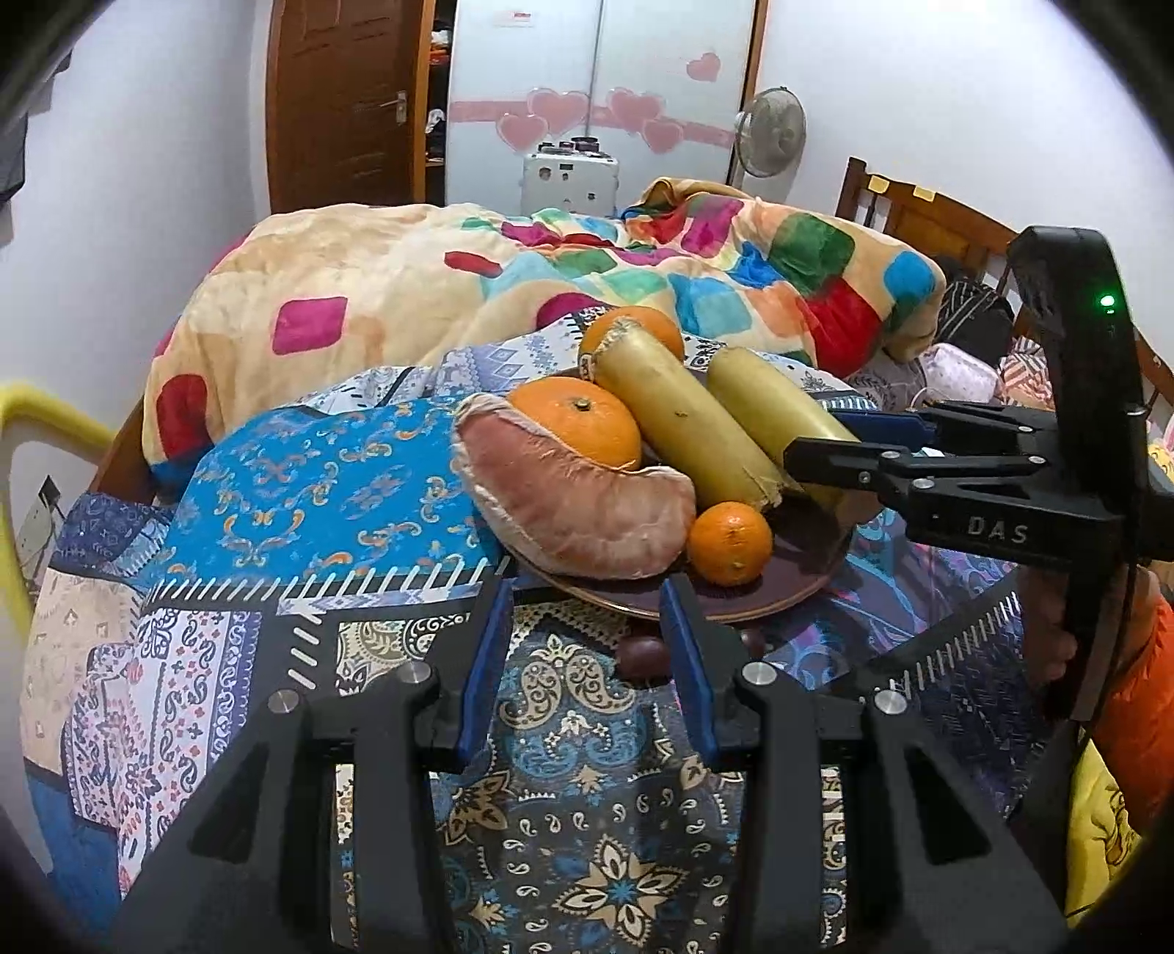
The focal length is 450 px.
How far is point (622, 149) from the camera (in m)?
1.658
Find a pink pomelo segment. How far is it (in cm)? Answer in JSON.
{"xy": [572, 514], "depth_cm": 15.2}
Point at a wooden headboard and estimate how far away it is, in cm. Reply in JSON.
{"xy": [935, 223], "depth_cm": 94.5}
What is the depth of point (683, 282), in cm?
57.7
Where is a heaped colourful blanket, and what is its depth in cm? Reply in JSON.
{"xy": [332, 293], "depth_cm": 45.0}
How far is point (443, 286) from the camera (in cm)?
47.9
